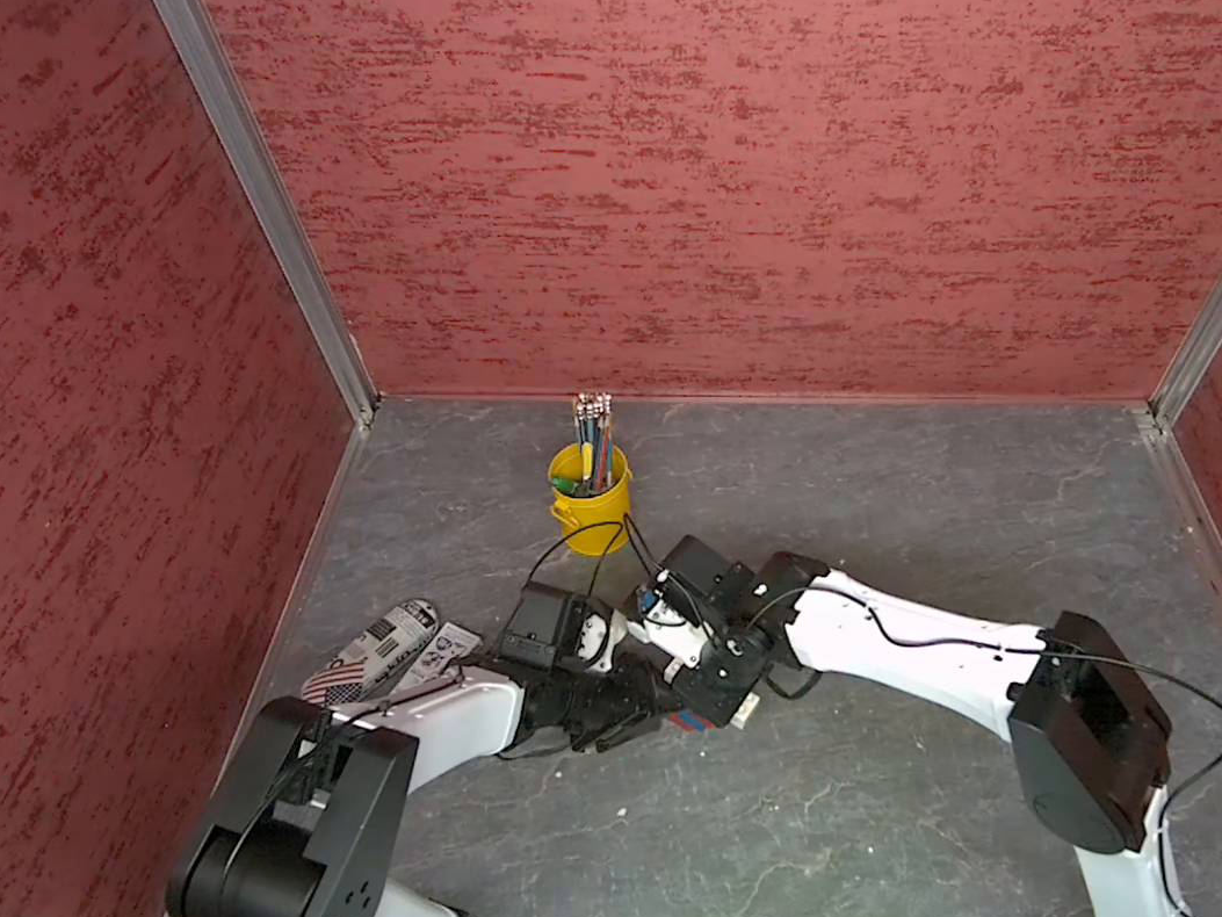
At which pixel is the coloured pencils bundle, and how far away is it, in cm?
(595, 428), 97.5 cm
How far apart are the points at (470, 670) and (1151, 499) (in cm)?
91.5
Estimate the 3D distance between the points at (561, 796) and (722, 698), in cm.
22.9
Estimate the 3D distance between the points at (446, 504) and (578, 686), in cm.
43.0
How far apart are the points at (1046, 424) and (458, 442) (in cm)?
84.1
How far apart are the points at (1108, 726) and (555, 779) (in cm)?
57.3
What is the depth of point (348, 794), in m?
0.460
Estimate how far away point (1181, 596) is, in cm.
103.6
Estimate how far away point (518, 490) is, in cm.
113.6
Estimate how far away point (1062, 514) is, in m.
1.113
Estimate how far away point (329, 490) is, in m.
1.194
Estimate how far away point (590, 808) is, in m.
0.866
